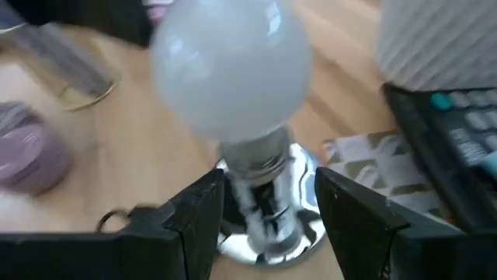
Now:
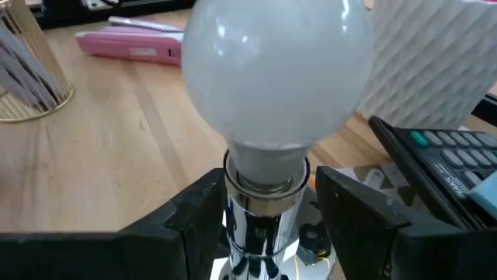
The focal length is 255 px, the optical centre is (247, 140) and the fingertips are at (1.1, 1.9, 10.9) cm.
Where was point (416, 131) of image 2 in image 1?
[440, 92]
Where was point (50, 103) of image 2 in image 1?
[101, 90]
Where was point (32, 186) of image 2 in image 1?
[95, 161]
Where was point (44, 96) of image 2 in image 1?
[95, 85]
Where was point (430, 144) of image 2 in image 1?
[453, 107]
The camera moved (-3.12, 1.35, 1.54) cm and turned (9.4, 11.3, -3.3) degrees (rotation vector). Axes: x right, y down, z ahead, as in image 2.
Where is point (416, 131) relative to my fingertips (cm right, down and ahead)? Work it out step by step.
Same point in image 1: (440, 92)
Lens distortion: small
With the camera's turn undone = (440, 92) rotated by (-9.4, -11.3, 3.3) degrees = (369, 146)
Shift in x = 369 - 416 = -47 px
Pixels from centre = 369 - 247 = 122 px
Depth = (focal length × move right - pixels from centre × move ahead) / shift = (255 × (-3.12) - 122 × 1.54) / (-47) = (-795.6 - 187.88) / (-47) = -983.48 / (-47) = 20.9 cm
Right of the camera ≈ 14.0 cm
Down from the camera ≈ -0.8 cm
From the fingertips = (right, down, depth) - fingertips = (14.0, -0.8, 20.9) - (1.1, 1.9, 10.9) = (12.9, -2.7, 10.0) cm
Would closing now pinch that exact spot? no
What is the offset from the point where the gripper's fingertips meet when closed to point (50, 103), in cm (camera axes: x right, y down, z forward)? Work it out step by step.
Same point in image 1: (101, 90)
Lens distortion: small
With the camera's turn undone = (101, 90) rotated by (-9.4, -11.3, 3.3) degrees = (32, 118)
Shift in x = 32 - 50 = -18 px
Pixels from centre = 32 - 247 = -215 px
Depth = (focal length × move right - pixels from centre × move ahead) / shift = (255 × (-3.12) - (-215) × 1.54) / (-18) = (-795.6 - (-331.1)) / (-18) = -464.5 / (-18) = 25.8 cm
Right of the camera ≈ -20.1 cm
Down from the camera ≈ -3.8 cm
From the fingertips = (right, down, depth) - fingertips = (-20.1, -3.8, 25.8) - (1.1, 1.9, 10.9) = (-21.2, -5.7, 14.9) cm
Would closing now pinch that exact spot? no
